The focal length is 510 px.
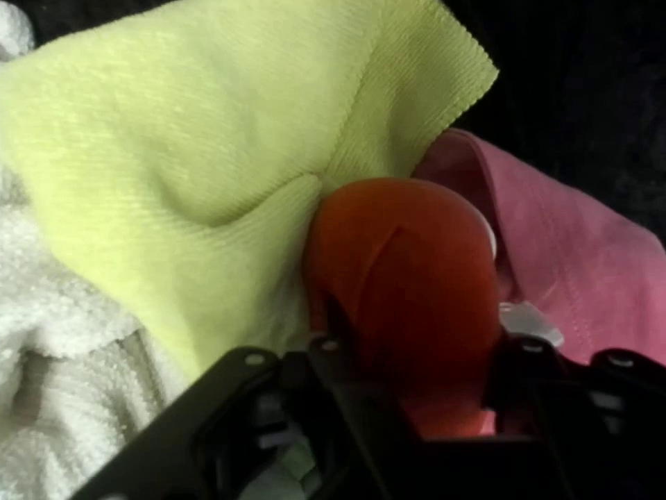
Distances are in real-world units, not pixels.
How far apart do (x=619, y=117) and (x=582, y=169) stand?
2.4cm

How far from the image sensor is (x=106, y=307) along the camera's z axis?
168 mm

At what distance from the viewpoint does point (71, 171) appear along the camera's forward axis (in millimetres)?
120

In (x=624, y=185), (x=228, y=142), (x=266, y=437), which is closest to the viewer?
(x=266, y=437)

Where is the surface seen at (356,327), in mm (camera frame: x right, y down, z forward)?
(6, 20, 129)

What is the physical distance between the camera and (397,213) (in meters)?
0.14

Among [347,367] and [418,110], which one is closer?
[347,367]

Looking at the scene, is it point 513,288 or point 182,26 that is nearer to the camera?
point 182,26

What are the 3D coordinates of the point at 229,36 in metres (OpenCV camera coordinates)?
(-0.028, -0.058, 0.138)

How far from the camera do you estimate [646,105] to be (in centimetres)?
21.2

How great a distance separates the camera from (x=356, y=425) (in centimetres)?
8.9

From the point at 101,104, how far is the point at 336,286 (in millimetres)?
75

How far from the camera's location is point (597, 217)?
0.18 metres

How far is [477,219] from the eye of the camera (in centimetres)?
14.2

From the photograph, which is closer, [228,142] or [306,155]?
[228,142]

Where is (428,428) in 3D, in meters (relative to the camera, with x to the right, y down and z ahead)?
(0.024, 0.045, 0.128)

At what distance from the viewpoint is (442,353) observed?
0.420 feet

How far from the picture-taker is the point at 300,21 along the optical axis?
14.8 cm

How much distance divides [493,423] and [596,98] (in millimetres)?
143

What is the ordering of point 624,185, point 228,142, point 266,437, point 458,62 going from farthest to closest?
point 624,185, point 458,62, point 228,142, point 266,437

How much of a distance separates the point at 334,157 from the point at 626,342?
4.52 inches

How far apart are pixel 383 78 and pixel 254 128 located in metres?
0.06

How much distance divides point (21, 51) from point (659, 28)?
0.797 feet
